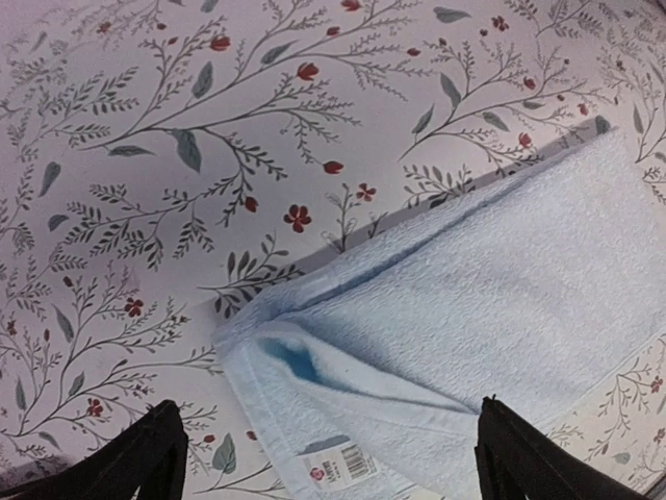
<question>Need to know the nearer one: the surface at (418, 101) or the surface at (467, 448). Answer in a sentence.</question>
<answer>Of the surface at (418, 101) and the surface at (467, 448), the lower depth value goes to the surface at (467, 448).</answer>
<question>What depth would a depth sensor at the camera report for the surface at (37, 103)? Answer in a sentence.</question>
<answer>In camera coordinates, the surface at (37, 103) has a depth of 9 inches.</answer>
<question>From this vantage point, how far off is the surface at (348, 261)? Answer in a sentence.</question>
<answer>The camera sees the surface at (348, 261) at a depth of 8 inches.</answer>
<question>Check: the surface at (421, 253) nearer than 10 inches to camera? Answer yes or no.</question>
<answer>yes</answer>
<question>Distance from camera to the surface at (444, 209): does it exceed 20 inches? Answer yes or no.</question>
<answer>no</answer>
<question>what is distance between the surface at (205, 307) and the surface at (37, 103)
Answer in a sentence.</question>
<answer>A straight line from the surface at (205, 307) to the surface at (37, 103) would be 10 inches long.</answer>
